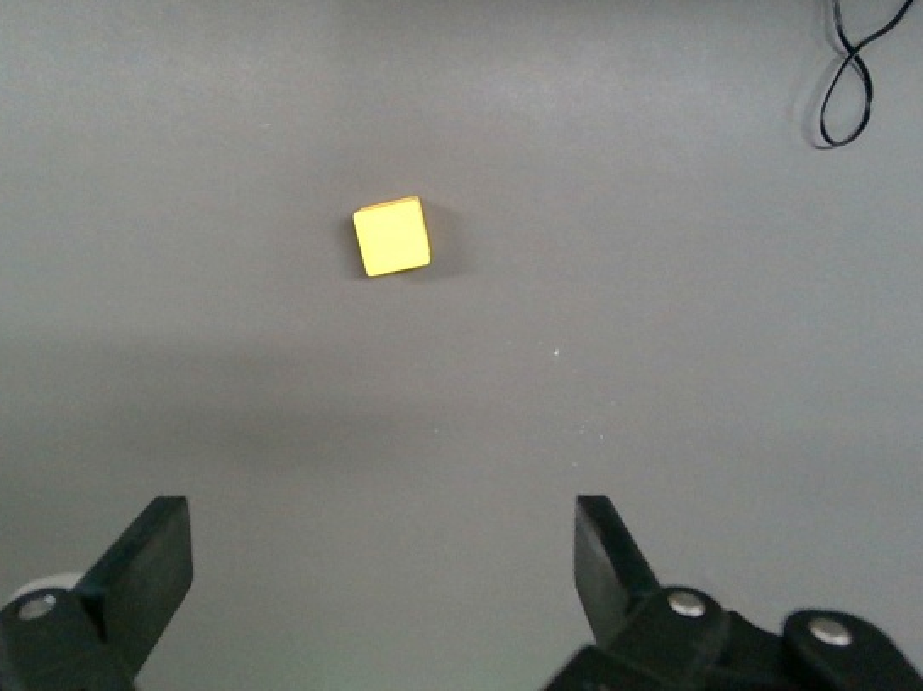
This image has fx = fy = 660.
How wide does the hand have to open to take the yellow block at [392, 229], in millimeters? 51 millimeters.
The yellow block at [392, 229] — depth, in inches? 19.6 inches.
